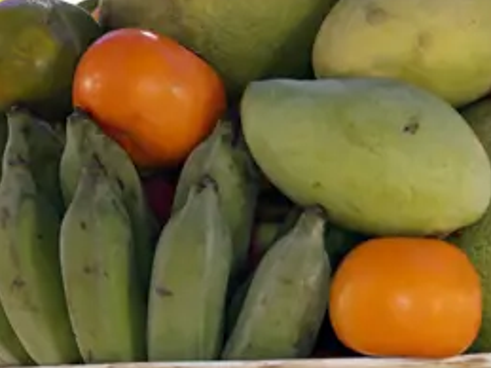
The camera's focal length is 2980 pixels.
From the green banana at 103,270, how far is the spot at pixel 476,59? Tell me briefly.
About 22 cm.
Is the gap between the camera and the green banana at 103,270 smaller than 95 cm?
no
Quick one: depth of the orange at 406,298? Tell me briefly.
Maybe 135 cm.
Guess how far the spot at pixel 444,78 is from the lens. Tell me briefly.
Approximately 149 cm.
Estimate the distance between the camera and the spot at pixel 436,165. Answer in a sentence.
That's 142 cm.
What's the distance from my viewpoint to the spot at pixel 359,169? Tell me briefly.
Somewhere near 142 cm.
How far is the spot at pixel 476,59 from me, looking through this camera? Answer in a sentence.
I'd estimate 149 cm.
